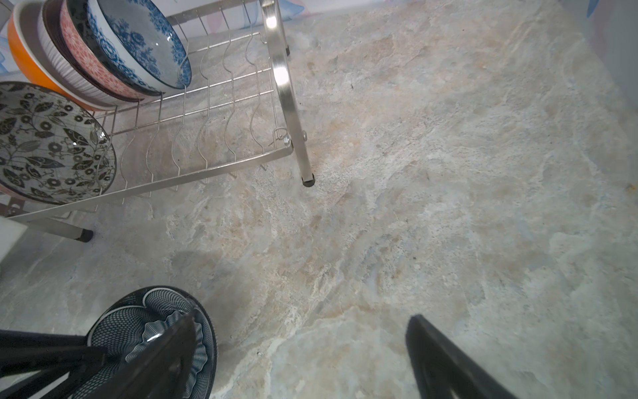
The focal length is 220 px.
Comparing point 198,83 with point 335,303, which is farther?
point 198,83

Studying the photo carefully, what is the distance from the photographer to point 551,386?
183 millimetres

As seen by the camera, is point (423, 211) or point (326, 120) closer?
point (423, 211)

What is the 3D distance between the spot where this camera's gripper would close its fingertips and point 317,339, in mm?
149

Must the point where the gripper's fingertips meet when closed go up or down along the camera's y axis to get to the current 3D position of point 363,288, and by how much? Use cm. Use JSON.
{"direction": "down", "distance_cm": 3.5}

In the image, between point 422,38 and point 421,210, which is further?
point 422,38

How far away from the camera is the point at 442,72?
1.023 ft

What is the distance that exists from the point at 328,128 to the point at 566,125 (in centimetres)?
27.4

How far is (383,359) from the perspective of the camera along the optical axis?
0.206 metres

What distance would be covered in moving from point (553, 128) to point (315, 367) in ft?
1.190

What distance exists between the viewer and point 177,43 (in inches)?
12.59

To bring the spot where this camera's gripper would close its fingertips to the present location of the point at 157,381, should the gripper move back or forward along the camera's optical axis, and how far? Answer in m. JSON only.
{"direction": "back", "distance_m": 0.031}

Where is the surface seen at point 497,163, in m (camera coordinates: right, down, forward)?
(0.223, -0.039, 0.254)

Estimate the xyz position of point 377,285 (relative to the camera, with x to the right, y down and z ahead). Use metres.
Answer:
(0.078, 0.083, 0.228)

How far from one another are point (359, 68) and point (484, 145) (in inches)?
7.74

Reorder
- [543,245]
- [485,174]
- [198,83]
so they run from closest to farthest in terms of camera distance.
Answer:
[543,245], [485,174], [198,83]

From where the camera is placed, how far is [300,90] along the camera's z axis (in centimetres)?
34.0

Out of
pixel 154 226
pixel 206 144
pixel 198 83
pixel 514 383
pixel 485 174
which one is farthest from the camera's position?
pixel 198 83

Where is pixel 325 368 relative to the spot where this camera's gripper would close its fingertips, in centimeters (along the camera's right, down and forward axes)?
(2.4, 9.8, 11.6)

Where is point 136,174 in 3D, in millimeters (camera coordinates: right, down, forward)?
(-244, -36, 331)

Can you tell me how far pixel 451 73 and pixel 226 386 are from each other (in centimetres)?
44.5

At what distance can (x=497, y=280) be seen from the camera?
21.4cm

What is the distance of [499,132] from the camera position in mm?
267

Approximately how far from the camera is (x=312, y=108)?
324 millimetres

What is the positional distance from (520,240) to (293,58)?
0.375 metres

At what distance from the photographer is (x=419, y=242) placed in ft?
0.777

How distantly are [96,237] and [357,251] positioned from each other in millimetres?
341
